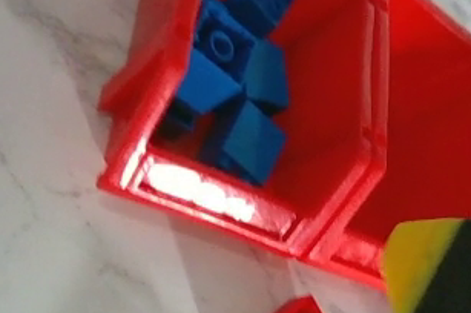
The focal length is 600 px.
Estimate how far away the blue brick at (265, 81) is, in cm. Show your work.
Actual span ≈ 4.2 cm
Opposite edges: (260, 40), (269, 113)
Span in the image = sqrt((269 - 260)^2 + (113 - 40)^2) = 74 px
Distance = focal length * actual span / span in the image = 600 * 4.2 / 74 = 34.1 cm
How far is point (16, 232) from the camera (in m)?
0.271
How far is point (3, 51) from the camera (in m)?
0.286
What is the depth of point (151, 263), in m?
0.308
